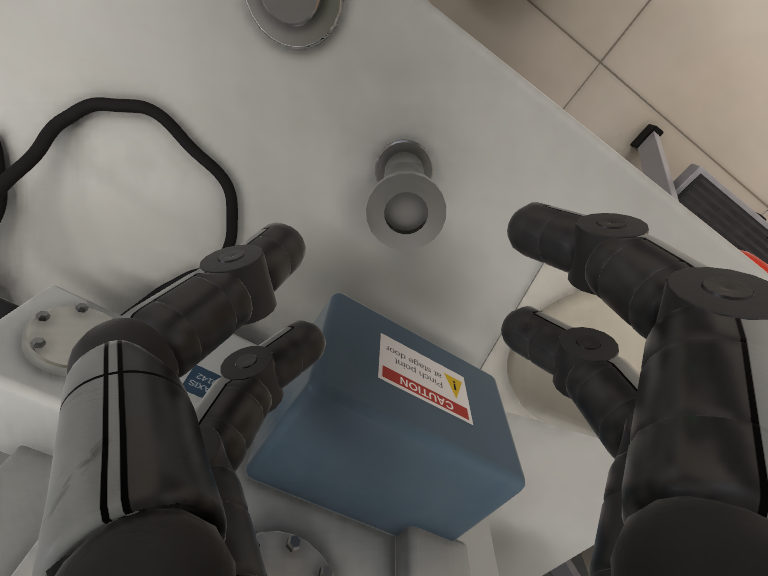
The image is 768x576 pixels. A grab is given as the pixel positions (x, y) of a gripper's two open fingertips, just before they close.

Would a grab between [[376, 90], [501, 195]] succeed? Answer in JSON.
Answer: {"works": false, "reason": "slips"}

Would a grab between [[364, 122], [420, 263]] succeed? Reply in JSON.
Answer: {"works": true}

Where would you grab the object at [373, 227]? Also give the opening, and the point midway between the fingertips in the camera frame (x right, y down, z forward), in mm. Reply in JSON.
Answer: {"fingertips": [[351, 199], [460, 191]], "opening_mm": 61, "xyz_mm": [12, -52, 229]}

